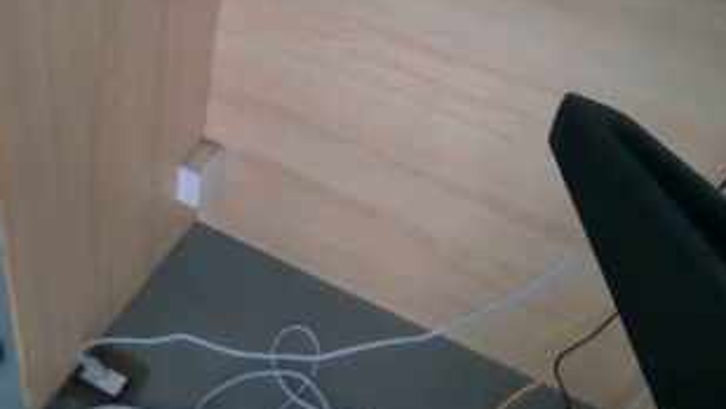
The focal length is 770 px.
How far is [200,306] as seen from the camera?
4.099 feet

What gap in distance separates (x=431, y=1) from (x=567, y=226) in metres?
0.368

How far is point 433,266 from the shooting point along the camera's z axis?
4.053 feet

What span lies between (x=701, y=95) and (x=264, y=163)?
1.929ft

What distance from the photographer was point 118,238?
3.529ft

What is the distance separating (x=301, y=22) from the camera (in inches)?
39.89

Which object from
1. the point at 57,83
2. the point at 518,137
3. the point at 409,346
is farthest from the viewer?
the point at 409,346

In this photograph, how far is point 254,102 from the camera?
1.129 meters

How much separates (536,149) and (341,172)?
0.910 ft

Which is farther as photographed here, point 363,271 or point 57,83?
point 363,271

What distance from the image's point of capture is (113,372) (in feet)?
3.772

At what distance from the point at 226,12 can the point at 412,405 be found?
2.105 feet

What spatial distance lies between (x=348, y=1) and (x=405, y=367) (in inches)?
22.81

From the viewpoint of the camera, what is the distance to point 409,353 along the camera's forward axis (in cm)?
126.3

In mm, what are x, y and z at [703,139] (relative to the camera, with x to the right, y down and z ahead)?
(377, -76, 968)

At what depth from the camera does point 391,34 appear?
994mm

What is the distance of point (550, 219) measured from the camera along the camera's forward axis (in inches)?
43.74

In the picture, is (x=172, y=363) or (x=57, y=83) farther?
(x=172, y=363)

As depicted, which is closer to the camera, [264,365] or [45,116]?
[45,116]

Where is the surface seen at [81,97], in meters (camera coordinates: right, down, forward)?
(-0.309, -0.116, 0.806)

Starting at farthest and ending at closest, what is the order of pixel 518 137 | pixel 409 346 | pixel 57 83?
1. pixel 409 346
2. pixel 518 137
3. pixel 57 83

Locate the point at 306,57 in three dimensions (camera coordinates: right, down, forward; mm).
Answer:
(-78, -199, 1050)

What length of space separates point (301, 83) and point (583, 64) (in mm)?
359
